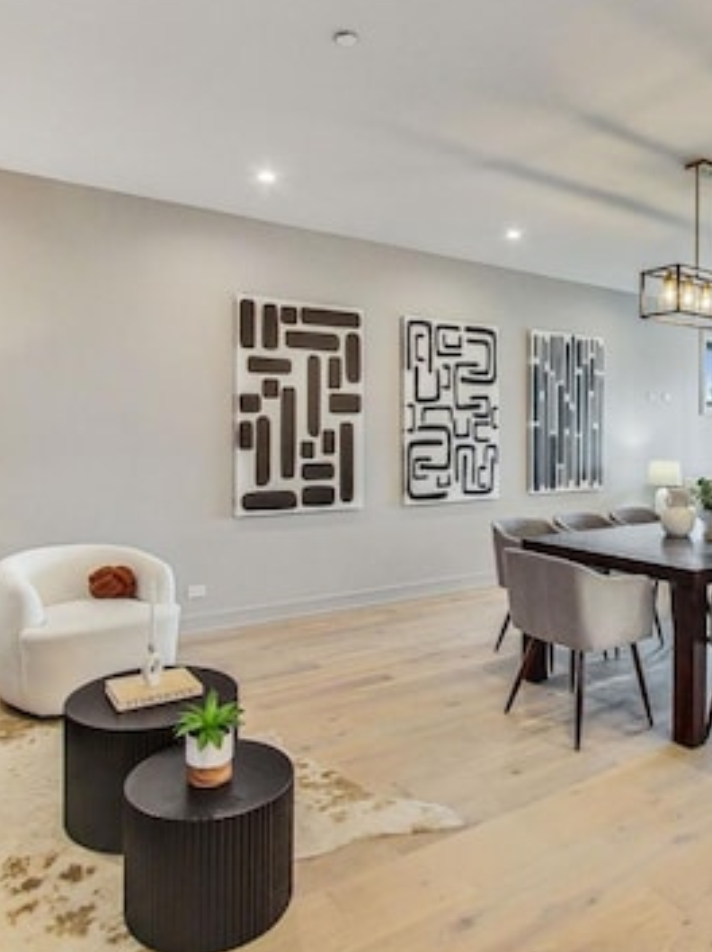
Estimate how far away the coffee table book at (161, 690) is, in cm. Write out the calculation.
Edge pixels: (106, 697), (199, 679)
True size ~ 32.9 cm
Size in pixels = sqrt((199 - 106)**2 + (697 - 679)**2) = 95 px
Focal length ~ 750 px
Depth = focal length * true size / size in pixels = 750 * 32.9 / 95 = 259.7 cm
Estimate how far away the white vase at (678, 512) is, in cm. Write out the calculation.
Edge pixels: (676, 485), (676, 539)
True size ~ 29.9 cm
Size in pixels = 539 - 485 = 54 px
Depth = focal length * true size / size in pixels = 750 * 29.9 / 54 = 415.3 cm
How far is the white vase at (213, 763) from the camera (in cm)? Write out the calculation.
Edge pixels: (223, 733), (223, 785)
True size ~ 14.1 cm
Size in pixels = 785 - 733 = 52 px
Depth = focal length * true size / size in pixels = 750 * 14.1 / 52 = 203.4 cm
